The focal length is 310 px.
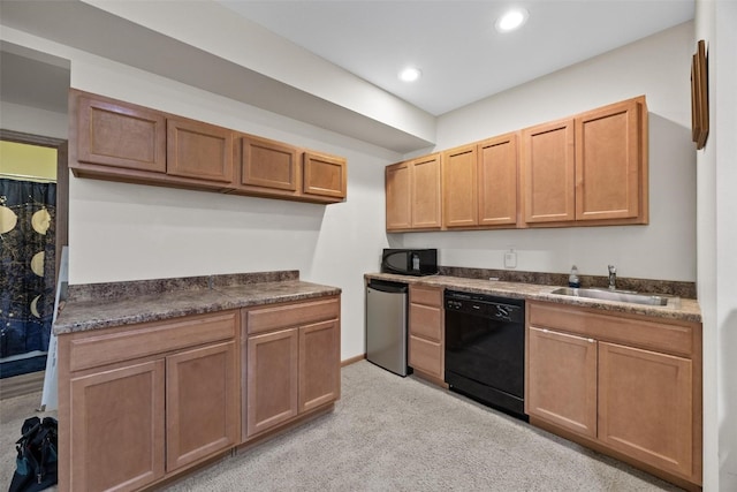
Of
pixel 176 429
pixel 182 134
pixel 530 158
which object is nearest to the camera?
pixel 176 429

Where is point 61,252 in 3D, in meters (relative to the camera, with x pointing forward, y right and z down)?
(2.61, -2.59, 0.06)

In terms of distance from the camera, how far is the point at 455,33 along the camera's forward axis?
7.22 feet

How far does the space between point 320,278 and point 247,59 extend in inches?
75.7

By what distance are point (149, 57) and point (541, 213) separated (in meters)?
2.99

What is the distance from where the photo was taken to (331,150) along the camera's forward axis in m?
3.22

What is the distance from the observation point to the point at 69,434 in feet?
4.54

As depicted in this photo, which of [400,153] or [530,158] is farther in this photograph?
[400,153]

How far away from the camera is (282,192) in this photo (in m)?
2.49

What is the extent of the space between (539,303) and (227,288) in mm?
2301

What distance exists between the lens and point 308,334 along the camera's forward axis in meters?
2.20

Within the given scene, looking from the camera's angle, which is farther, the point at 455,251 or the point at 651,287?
the point at 455,251

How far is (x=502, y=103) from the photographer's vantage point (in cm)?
302

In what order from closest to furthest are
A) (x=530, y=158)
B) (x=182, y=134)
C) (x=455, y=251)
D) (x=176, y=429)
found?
(x=176, y=429) < (x=182, y=134) < (x=530, y=158) < (x=455, y=251)

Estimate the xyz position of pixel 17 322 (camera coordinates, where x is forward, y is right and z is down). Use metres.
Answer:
(3.32, -3.77, 0.82)

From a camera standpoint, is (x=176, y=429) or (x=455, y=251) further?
(x=455, y=251)

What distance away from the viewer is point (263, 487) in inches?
66.1

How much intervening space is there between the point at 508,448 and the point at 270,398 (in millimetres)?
1581

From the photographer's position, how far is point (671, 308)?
1.71m

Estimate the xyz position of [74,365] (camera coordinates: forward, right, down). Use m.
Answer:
(1.38, -1.32, 0.54)

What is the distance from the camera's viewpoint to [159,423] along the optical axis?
63.1 inches

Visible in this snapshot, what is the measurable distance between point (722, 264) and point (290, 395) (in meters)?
2.27

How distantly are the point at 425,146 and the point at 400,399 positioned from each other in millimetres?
2722
